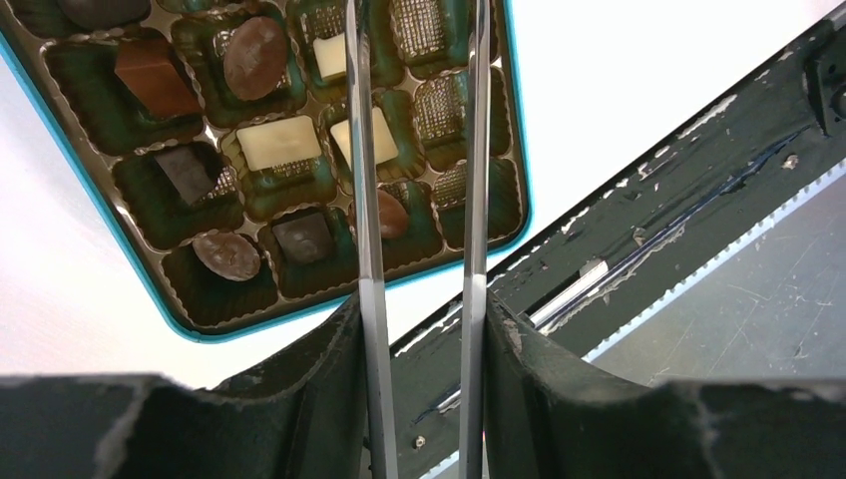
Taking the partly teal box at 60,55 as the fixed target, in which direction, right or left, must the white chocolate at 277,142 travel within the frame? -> left
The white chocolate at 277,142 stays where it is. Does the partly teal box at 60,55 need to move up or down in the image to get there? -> down
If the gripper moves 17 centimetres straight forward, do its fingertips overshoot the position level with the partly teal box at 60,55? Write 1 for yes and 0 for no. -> 1
